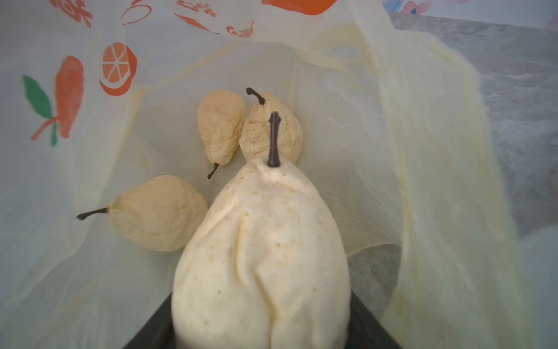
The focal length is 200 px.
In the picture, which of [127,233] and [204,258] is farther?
[127,233]

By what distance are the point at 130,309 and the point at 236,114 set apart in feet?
0.749

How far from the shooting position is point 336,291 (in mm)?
70

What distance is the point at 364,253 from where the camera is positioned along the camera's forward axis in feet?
0.589

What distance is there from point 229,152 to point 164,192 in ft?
0.304

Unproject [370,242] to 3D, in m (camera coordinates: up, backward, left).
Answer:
(-0.059, -0.183, -0.097)

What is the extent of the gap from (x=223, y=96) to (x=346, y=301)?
0.769ft

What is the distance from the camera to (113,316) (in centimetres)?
19.9

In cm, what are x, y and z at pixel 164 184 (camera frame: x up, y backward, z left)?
(-0.9, -19.3, 10.1)

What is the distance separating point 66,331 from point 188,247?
0.829 ft

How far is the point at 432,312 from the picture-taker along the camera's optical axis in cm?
15.1

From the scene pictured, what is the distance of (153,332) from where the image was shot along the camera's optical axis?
67 millimetres

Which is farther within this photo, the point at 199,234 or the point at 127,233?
the point at 127,233

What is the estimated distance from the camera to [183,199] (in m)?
0.191

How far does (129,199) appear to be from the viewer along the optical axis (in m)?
0.180

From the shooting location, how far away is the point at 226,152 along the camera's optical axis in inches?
9.88

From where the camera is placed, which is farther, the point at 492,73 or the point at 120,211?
the point at 492,73

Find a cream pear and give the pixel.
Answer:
(263, 256)

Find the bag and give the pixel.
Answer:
[392,151]
